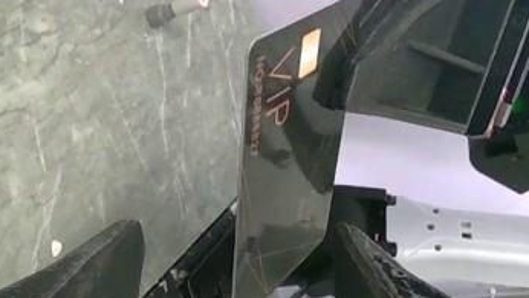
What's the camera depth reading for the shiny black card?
Roughly 16.8 cm from the viewpoint.

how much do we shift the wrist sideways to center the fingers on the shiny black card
Close to 0.8 cm right.

